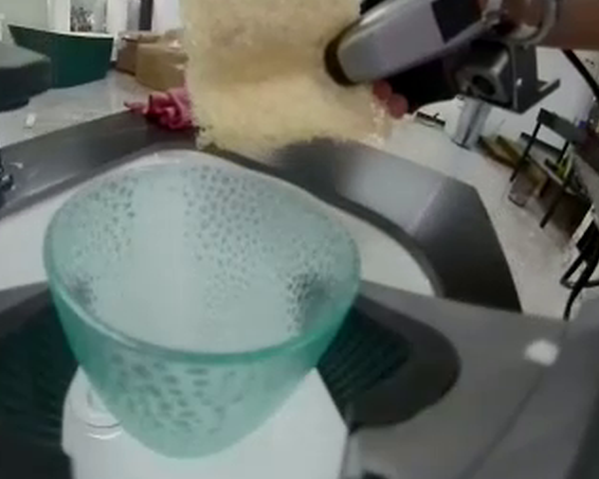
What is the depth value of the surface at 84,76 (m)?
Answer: 2.108 metres
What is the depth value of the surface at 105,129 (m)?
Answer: 0.260 metres
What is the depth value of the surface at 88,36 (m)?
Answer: 1.843 metres
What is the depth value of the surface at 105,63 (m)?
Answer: 2.284 metres
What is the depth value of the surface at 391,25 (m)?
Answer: 0.105 metres
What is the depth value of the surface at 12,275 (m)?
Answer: 0.129 metres
